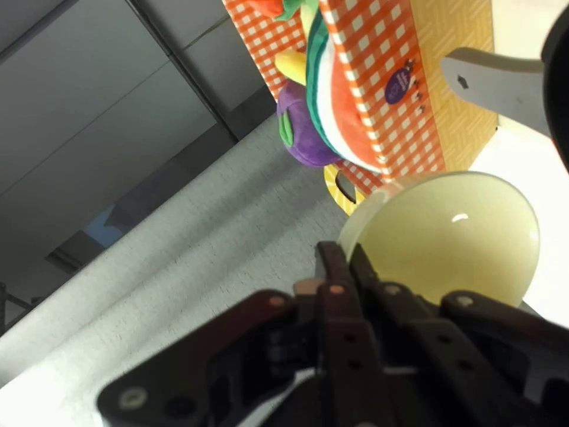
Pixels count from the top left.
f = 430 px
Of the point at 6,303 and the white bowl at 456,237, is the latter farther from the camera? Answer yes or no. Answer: No
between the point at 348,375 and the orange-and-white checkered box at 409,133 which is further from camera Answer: The orange-and-white checkered box at 409,133
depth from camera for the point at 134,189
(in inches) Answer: 110.0 in
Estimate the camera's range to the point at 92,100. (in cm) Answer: 234.1 cm
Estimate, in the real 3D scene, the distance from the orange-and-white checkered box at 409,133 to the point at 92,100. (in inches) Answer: 95.8 in
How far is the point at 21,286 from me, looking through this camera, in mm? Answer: 2829 mm
